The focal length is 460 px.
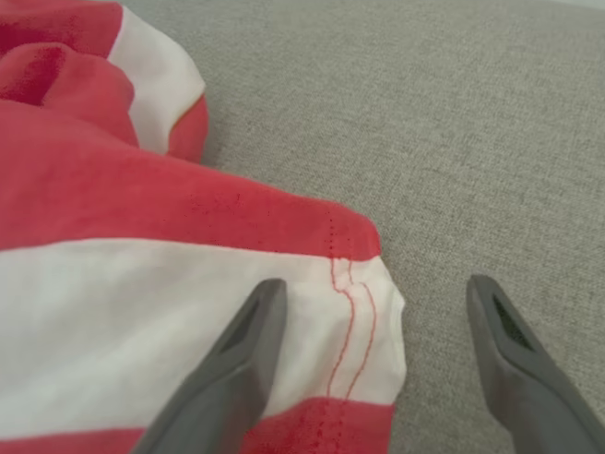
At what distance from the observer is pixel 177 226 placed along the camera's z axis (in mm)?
111

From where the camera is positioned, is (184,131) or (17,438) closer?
(17,438)

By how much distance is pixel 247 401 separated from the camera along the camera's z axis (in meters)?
0.084

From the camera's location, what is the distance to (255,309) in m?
0.099

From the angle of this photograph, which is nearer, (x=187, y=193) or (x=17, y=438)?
(x=17, y=438)

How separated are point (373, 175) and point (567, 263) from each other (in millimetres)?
75

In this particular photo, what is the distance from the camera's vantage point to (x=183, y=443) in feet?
0.226

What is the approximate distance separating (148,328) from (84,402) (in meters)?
0.018

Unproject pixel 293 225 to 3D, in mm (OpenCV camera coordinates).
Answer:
(-2, 0, 120)

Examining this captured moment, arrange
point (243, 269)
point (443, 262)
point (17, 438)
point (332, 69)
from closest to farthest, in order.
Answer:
1. point (17, 438)
2. point (243, 269)
3. point (443, 262)
4. point (332, 69)

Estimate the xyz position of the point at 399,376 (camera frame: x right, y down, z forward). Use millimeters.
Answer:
(25, 39, 111)

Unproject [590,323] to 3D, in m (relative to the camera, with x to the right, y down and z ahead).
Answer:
(0.080, 0.026, 0.112)

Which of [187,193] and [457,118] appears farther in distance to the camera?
[457,118]

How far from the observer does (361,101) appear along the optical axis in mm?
202

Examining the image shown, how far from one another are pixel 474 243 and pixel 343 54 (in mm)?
136

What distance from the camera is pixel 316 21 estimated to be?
267 mm

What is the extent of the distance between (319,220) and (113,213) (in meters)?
0.047

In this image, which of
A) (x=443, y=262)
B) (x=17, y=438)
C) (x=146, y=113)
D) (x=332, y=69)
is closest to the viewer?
(x=17, y=438)

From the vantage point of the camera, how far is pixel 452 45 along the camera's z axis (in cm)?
22.9

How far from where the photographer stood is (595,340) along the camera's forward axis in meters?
0.108

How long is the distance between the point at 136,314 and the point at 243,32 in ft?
0.682

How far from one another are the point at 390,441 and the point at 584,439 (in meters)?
0.055

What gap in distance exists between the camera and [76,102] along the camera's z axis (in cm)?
14.2
